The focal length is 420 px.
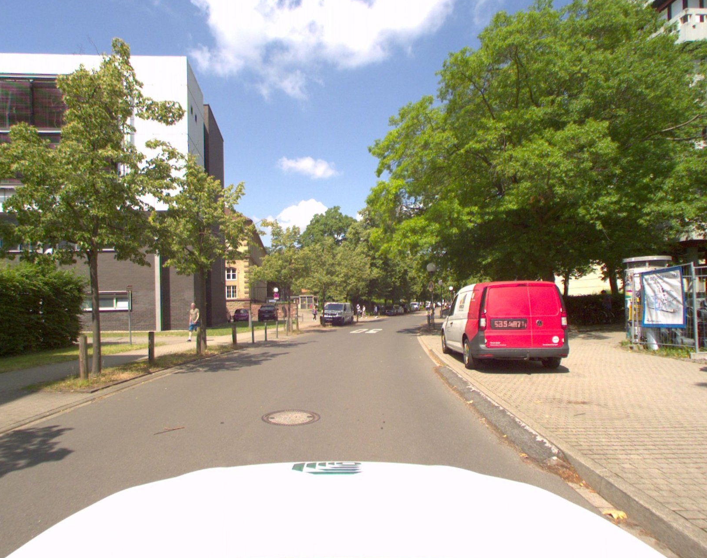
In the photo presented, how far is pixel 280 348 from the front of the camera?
15.3 meters

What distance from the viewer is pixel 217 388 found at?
7.40 m

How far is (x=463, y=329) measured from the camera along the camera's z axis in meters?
9.21

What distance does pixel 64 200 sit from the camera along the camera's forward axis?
8.54 meters

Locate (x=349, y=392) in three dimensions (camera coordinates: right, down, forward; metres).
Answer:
(-0.10, 1.88, 7.04)

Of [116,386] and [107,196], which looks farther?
[107,196]

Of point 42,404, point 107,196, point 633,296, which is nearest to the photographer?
point 42,404

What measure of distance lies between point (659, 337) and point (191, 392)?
11186mm

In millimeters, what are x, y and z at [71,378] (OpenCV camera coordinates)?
(-6161, 2138, 8697)

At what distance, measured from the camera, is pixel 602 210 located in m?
18.3

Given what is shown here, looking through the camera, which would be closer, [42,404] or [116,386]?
[42,404]

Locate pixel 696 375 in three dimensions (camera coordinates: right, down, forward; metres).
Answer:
(5.80, 1.65, 7.66)

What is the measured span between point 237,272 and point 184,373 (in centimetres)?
4636

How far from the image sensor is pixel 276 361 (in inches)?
450

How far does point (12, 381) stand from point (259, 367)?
17.2 feet

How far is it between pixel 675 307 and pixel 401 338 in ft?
34.9

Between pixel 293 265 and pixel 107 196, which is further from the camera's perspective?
pixel 293 265

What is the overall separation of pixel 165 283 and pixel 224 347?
13.4m

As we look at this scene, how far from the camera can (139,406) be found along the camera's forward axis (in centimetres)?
626

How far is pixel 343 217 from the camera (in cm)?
6857

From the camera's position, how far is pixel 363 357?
38.9ft

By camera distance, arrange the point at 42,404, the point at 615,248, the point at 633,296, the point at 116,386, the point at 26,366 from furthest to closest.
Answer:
1. the point at 615,248
2. the point at 633,296
3. the point at 26,366
4. the point at 116,386
5. the point at 42,404

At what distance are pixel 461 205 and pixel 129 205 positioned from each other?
16.6 m
